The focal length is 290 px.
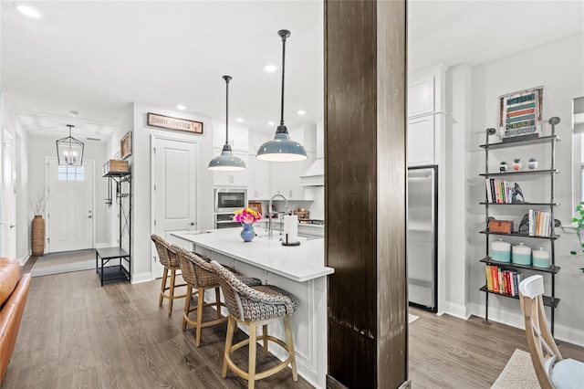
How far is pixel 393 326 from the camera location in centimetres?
179

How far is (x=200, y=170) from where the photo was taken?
17.1ft

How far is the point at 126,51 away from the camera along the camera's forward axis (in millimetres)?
2977

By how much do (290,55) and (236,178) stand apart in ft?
10.2

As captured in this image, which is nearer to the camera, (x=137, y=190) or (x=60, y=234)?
(x=137, y=190)

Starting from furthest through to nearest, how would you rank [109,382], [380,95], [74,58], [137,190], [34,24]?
[137,190] → [74,58] → [34,24] → [109,382] → [380,95]

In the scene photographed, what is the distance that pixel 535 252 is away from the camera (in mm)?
2764

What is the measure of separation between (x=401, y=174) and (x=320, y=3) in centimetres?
149

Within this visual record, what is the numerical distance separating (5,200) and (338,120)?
507cm

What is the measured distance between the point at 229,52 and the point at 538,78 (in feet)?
10.2

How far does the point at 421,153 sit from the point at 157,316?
3.51 meters

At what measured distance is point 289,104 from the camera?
464 centimetres

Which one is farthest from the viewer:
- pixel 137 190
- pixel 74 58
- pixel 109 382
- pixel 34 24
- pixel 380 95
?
pixel 137 190

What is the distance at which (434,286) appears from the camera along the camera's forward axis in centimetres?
330

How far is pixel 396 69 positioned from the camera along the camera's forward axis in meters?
1.81

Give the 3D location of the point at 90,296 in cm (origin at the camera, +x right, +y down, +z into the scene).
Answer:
(-270, 137, 393)

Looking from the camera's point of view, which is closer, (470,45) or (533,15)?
(533,15)

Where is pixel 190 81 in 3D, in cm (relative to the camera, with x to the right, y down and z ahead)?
(-130, -145, 375)

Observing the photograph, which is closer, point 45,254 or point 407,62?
point 407,62

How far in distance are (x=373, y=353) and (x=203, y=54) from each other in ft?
10.1

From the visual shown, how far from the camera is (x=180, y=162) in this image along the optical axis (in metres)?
4.97

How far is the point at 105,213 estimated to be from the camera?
7.58 metres

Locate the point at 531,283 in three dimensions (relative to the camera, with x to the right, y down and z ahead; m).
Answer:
(1.29, 0.48, 1.58)
